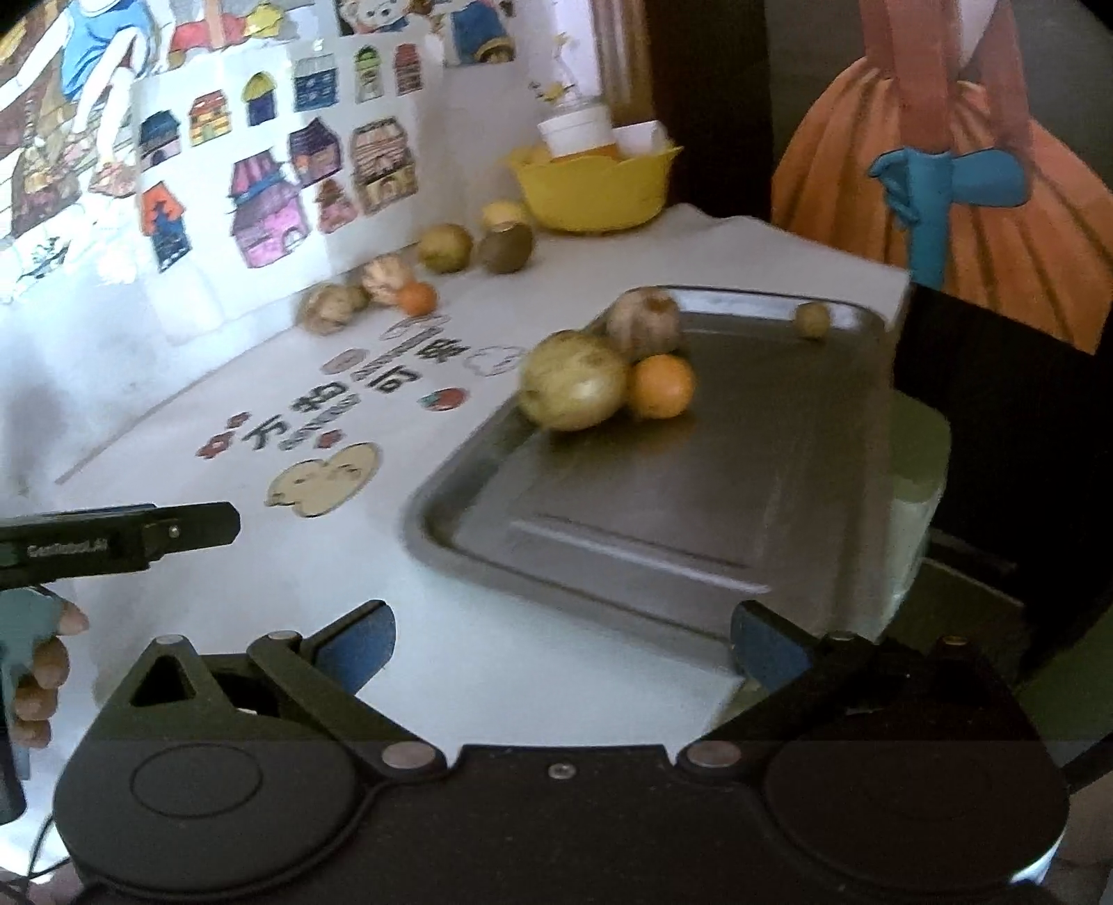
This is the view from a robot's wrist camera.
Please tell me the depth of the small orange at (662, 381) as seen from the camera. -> 262 mm
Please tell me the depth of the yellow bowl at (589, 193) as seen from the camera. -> 501 mm
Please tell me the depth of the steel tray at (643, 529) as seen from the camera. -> 223 mm
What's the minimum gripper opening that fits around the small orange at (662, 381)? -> 35 mm
